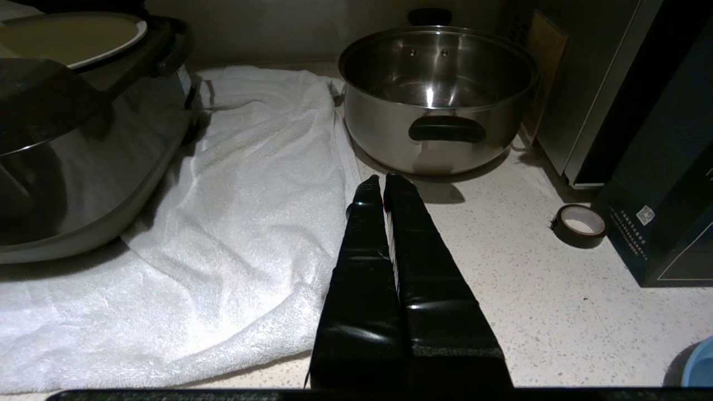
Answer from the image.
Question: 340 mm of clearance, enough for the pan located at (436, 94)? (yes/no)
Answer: yes

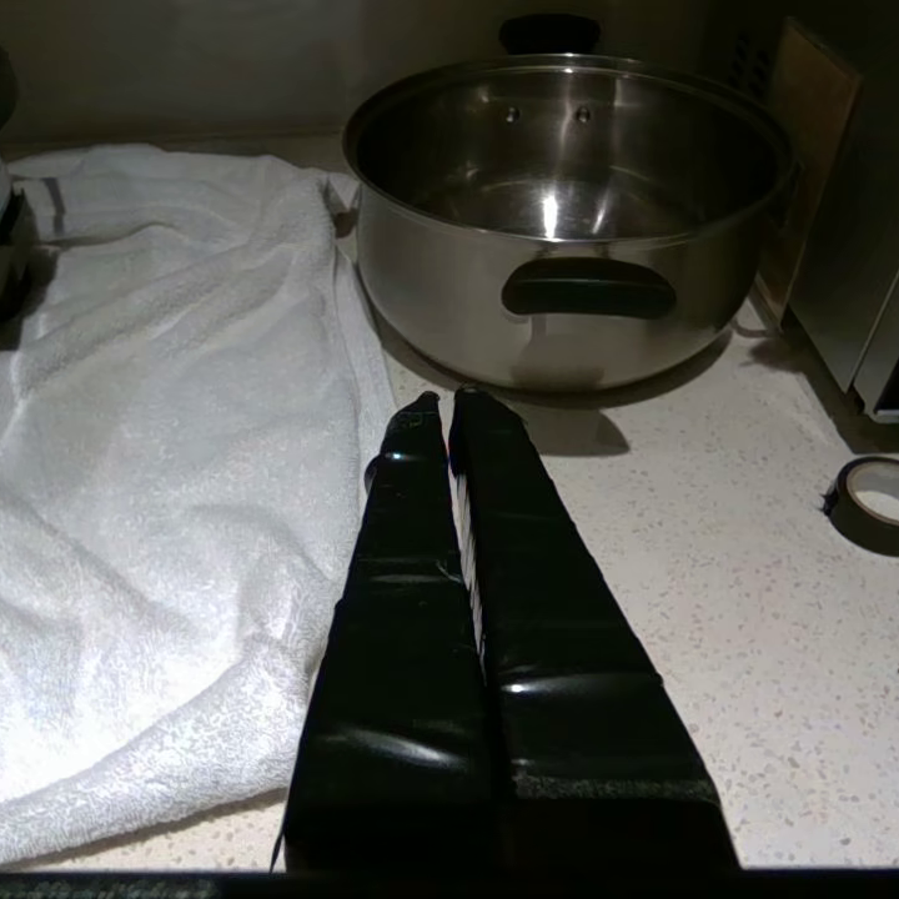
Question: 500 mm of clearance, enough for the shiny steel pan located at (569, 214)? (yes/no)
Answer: yes

